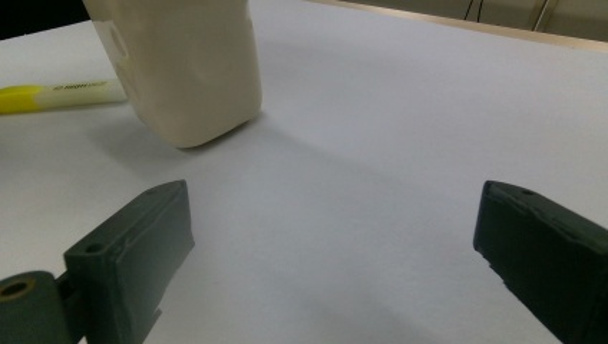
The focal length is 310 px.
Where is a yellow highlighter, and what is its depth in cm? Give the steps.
Location: (58, 92)
Edges: (60, 85), (62, 108)
Size in the image = sqrt((62 - 60)^2 + (108 - 85)^2) = 23 px
Real size ≈ 2.0 cm
Distance = focal length * real size / size in the image = 310 * 2.0 / 23 = 27.0 cm
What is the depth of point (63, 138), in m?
0.239
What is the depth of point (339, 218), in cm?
16.9
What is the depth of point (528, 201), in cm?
6.7
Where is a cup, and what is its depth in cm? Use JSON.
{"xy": [188, 68], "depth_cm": 18.0}
